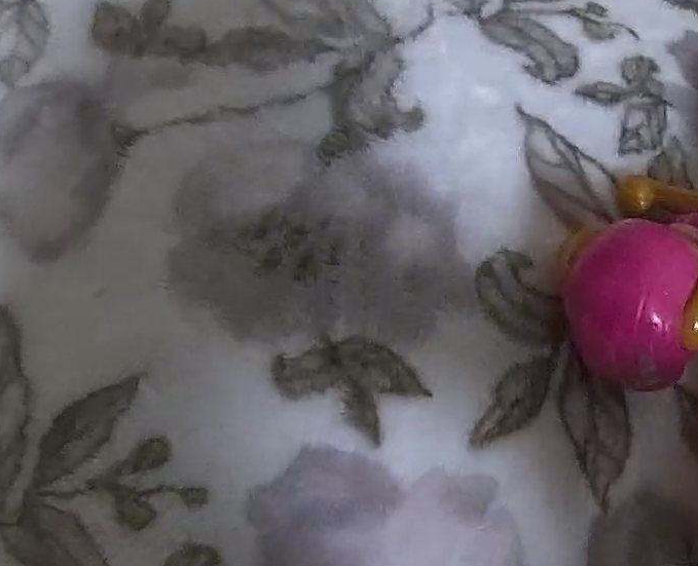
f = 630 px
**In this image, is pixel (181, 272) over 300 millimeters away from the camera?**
no

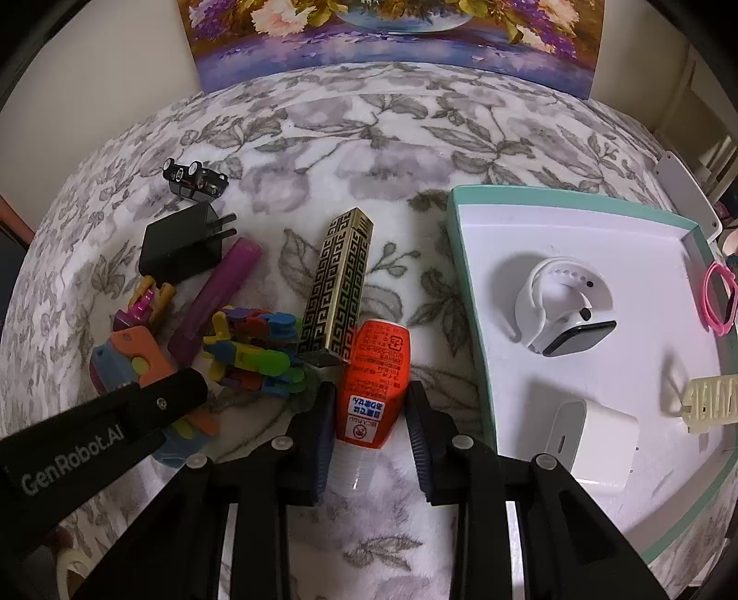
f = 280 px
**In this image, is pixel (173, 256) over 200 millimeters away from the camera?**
no

